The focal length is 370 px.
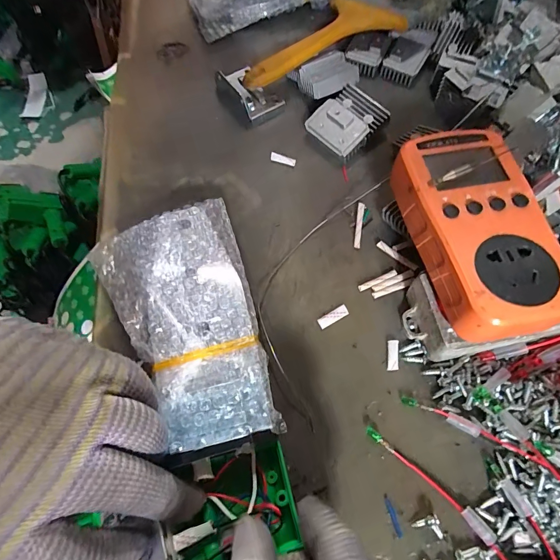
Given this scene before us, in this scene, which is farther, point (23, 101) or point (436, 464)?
point (23, 101)

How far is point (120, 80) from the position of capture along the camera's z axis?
0.346 meters

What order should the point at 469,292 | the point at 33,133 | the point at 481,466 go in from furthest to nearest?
the point at 33,133 → the point at 481,466 → the point at 469,292

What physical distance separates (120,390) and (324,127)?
247mm

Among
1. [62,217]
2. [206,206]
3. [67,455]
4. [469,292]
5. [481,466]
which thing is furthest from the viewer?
[62,217]

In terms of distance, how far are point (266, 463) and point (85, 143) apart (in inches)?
53.94

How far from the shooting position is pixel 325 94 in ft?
1.047

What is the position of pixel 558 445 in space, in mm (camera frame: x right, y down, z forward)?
(161, 96, 207)

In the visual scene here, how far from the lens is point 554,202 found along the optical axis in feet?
0.713

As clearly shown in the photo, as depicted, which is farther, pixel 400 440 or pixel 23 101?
pixel 23 101

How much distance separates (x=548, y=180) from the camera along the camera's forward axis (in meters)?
0.210

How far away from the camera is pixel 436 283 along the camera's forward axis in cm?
21.2

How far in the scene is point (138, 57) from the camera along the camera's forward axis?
0.356 m

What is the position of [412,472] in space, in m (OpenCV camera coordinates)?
(0.077, 0.113, 0.209)

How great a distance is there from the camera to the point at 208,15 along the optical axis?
350 mm

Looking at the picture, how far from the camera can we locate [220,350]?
0.208 meters

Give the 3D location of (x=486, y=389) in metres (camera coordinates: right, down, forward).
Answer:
(0.126, 0.067, 0.219)

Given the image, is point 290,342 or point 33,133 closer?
point 290,342

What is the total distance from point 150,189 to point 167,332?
0.438 ft

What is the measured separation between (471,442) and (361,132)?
0.771 feet

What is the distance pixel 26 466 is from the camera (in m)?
0.129

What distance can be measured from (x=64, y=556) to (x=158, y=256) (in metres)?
0.153

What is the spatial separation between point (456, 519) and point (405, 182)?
19.6 centimetres
